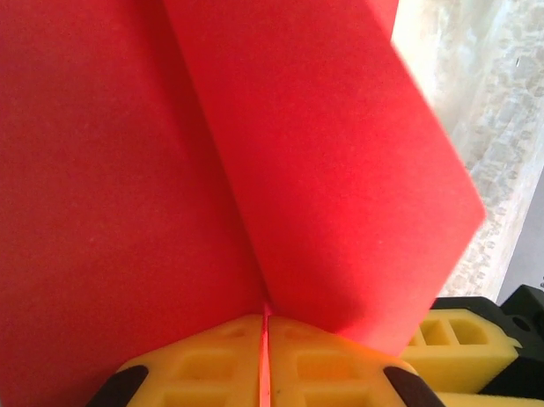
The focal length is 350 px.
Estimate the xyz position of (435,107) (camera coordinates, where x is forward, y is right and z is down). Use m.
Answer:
(0.135, 0.063, -0.037)

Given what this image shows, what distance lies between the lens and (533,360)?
0.096 meters

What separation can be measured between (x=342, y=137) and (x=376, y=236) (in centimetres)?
2.8

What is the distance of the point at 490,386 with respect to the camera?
102mm

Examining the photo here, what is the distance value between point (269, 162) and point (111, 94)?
3.5 centimetres

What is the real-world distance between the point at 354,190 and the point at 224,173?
0.103 ft

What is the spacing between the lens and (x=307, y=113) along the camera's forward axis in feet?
0.249

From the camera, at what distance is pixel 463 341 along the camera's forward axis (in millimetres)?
103

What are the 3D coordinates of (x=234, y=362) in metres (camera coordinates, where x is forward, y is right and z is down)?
(0.068, -0.007, 0.031)

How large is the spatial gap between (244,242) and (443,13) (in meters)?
0.101

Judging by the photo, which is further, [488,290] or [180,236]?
[488,290]

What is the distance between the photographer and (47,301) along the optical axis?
60mm

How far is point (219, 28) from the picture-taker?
6.7cm

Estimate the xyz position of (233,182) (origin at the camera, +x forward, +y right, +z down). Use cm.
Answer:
(8.2, -0.9, -0.5)

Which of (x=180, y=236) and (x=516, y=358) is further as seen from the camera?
(x=516, y=358)

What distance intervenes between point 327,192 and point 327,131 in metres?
0.015

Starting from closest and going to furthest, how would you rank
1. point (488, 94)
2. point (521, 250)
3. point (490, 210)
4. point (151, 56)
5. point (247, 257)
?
point (151, 56) → point (247, 257) → point (488, 94) → point (490, 210) → point (521, 250)

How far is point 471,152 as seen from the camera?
18.7 centimetres

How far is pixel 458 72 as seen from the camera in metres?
0.140

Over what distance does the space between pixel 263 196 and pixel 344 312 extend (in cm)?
3.7

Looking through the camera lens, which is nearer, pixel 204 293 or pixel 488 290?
pixel 204 293

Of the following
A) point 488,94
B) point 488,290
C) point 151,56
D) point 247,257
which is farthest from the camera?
point 488,290

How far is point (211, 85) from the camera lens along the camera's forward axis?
0.072m
